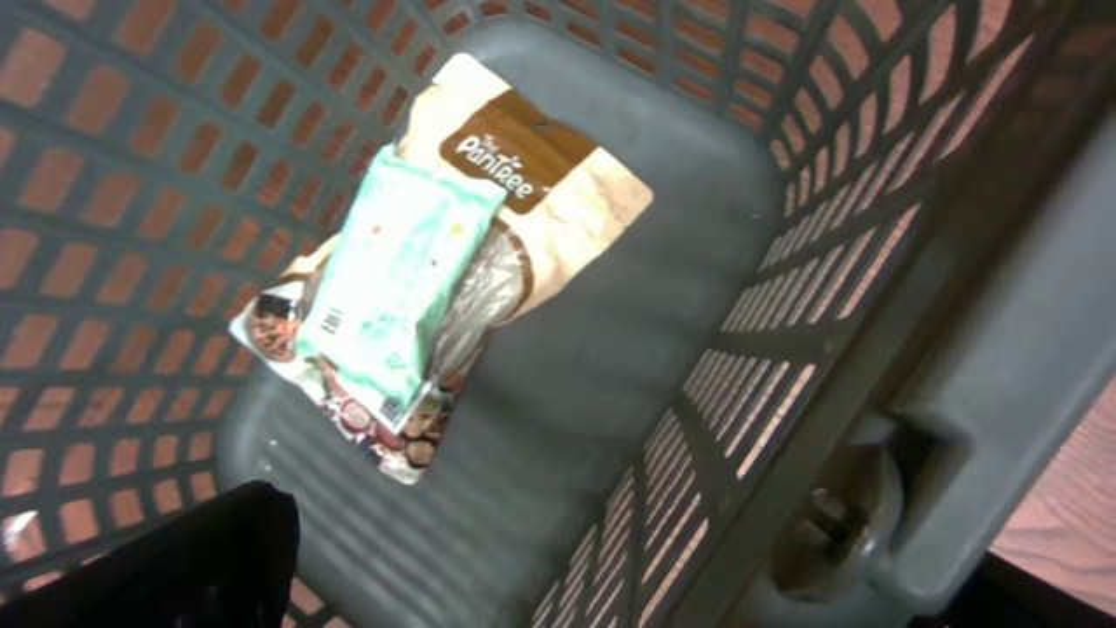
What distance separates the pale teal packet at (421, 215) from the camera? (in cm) 29.1 cm.
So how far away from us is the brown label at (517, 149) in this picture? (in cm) 31.6 cm.
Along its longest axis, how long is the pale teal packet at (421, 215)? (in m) 0.130 m.
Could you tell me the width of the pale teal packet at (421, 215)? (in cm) 6.8 cm.
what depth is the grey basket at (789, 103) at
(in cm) 26.2 cm.
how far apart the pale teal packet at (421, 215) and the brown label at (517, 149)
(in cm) 6.7 cm.
